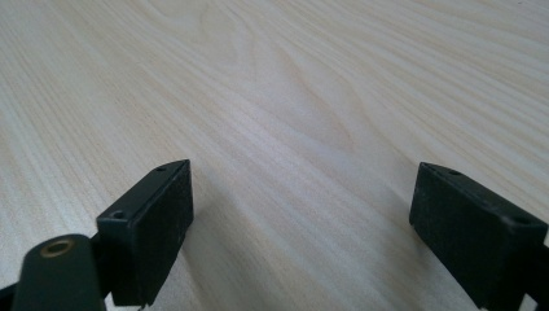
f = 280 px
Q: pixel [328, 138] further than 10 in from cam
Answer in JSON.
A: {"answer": false}
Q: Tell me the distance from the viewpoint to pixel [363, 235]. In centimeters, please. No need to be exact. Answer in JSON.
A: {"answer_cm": 10}
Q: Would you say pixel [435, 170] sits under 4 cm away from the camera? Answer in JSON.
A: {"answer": false}
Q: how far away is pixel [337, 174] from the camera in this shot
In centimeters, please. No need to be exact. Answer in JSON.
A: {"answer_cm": 11}
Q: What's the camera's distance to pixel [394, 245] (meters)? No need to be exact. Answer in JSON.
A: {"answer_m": 0.10}
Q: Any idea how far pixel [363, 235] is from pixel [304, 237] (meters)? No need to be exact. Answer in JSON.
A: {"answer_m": 0.02}
